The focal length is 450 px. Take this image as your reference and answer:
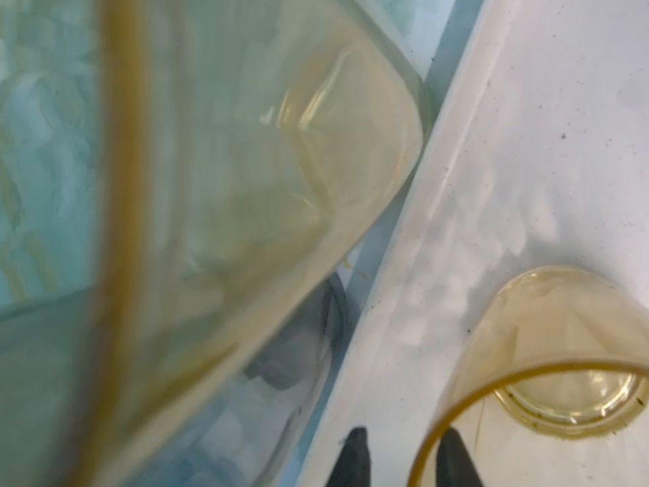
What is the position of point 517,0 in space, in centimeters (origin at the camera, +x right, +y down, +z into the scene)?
(6.0, -7.0, 12.3)

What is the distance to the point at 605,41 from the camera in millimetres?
116

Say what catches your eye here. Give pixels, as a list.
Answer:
- short amber glass (631, 482)

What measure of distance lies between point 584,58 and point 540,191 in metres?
0.040

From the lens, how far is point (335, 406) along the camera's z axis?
0.181 metres

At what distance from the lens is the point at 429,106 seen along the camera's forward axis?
0.475 ft

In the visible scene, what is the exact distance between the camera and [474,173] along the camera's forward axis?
0.466 feet

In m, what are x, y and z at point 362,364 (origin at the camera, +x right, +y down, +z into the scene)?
(0.017, 0.042, 0.176)

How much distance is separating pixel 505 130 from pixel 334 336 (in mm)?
94

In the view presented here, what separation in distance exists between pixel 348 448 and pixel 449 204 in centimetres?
8.4

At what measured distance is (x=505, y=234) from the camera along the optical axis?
0.143 meters

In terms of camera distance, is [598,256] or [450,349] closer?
[598,256]

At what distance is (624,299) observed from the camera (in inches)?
4.95

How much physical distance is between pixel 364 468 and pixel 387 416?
0.095 metres

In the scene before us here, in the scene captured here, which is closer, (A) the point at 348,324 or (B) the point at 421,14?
(B) the point at 421,14

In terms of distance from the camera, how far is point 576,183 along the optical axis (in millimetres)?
129

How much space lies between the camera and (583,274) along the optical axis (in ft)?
0.441
